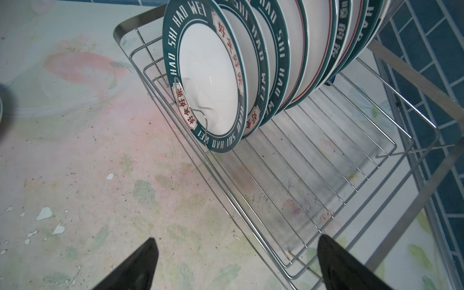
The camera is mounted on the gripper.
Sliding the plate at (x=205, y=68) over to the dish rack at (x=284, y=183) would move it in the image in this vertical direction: down.
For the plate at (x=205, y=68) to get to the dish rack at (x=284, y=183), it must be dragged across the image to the right.
